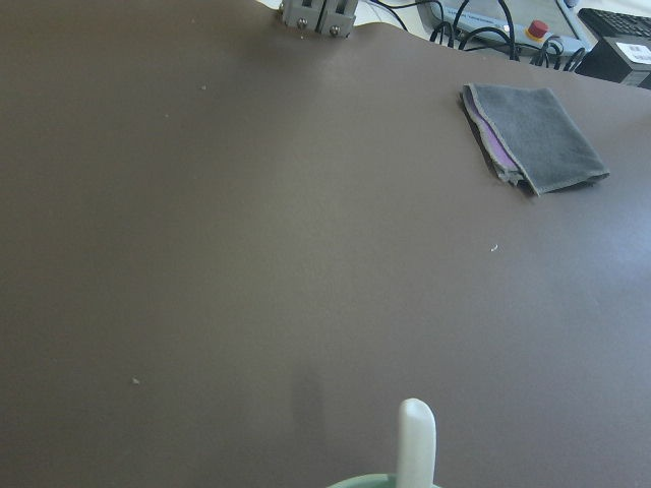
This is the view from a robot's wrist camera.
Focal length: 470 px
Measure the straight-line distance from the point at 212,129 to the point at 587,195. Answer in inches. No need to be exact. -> Approx. 14 inches.
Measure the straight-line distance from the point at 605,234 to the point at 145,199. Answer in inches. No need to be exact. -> Approx. 16 inches.
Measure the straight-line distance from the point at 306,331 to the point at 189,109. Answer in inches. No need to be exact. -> Approx. 8 inches.
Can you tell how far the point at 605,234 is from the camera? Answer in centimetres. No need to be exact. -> Approx. 43 centimetres.
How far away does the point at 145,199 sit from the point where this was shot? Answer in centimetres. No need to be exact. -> Approx. 31 centimetres.
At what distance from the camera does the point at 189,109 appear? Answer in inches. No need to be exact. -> Approx. 14 inches.
